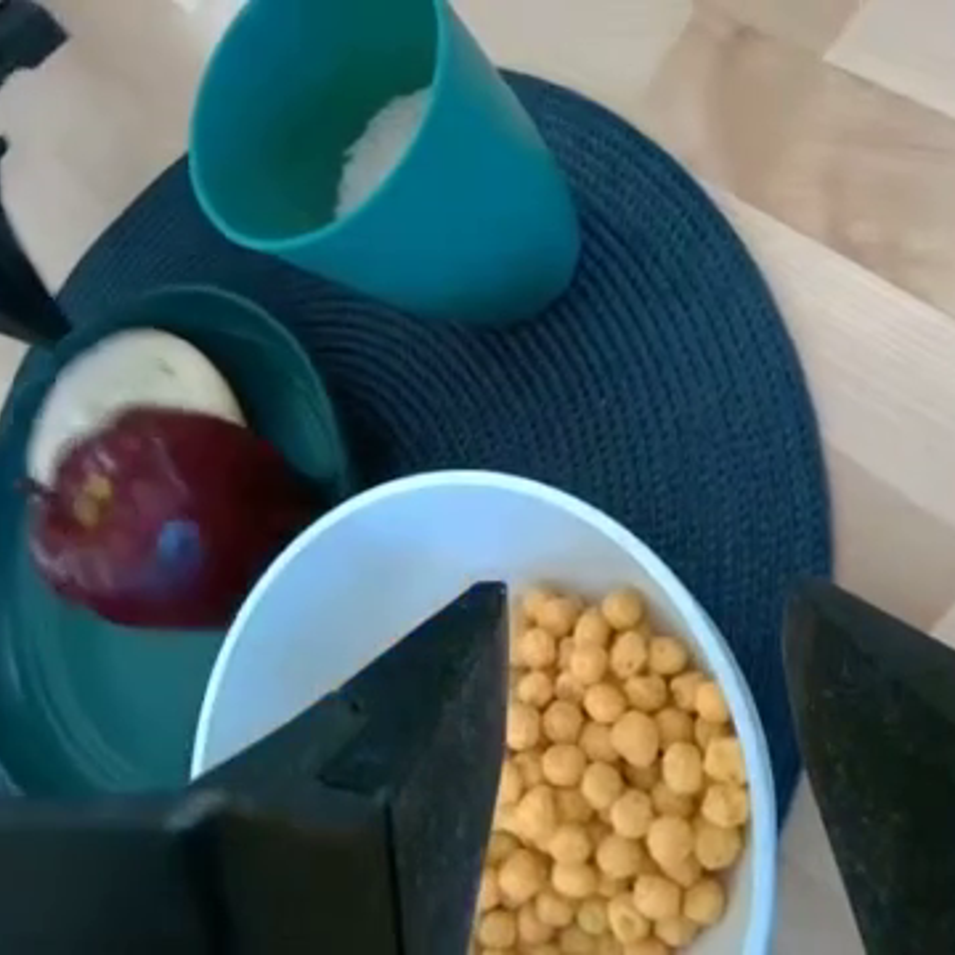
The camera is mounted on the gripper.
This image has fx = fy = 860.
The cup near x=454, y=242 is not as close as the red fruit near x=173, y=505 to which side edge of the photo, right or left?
left
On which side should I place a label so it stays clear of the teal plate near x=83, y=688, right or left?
right
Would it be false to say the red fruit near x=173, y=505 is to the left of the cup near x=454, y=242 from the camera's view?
no
